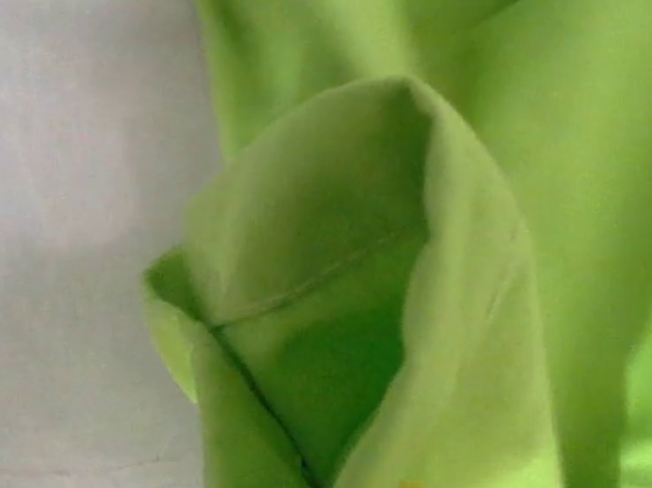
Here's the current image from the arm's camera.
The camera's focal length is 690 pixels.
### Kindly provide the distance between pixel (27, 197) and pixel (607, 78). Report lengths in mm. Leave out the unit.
145

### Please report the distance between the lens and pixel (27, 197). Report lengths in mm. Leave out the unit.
158

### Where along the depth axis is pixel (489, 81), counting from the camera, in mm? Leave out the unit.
181

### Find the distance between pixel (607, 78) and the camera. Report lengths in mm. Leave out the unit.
175

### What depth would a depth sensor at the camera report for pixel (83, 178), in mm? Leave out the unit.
165

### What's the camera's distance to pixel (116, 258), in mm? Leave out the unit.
168

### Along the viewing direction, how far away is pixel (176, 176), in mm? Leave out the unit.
177

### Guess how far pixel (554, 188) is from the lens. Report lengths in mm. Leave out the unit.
177

